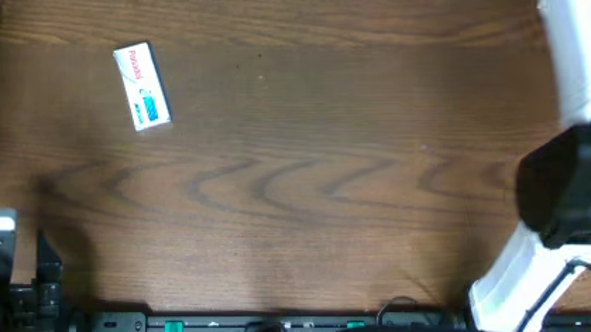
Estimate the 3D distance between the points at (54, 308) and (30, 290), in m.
0.06
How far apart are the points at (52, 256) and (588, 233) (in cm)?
45.8
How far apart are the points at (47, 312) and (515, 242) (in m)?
0.44
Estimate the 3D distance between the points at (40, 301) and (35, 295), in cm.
4.0
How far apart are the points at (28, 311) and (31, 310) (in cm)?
0.3
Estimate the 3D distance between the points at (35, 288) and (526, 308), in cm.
45.7
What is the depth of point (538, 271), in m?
0.56
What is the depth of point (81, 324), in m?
0.72
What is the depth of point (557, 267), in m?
0.55
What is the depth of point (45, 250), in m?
0.61
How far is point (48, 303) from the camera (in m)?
0.61
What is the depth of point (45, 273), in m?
0.59
